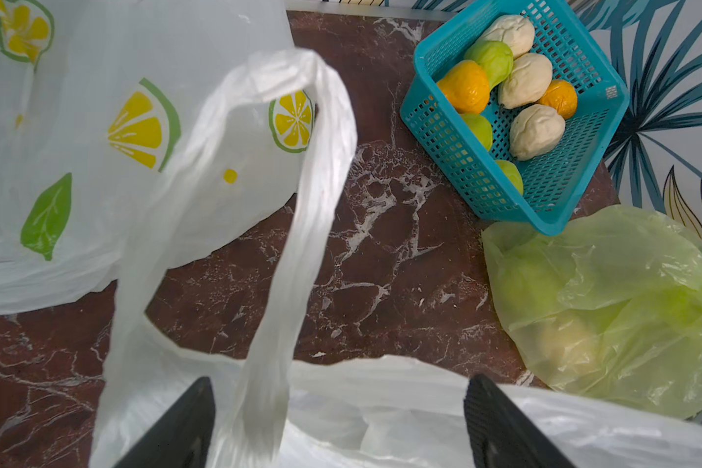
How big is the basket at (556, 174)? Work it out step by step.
Real span ≈ 26.5 cm
Opposite edges: (451, 18), (583, 191)
Span in pixels = √((583 - 451)² + (191 - 18)²) = 218 px
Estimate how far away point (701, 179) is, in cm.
56.0
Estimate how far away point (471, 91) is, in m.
0.453
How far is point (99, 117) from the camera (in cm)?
23.6
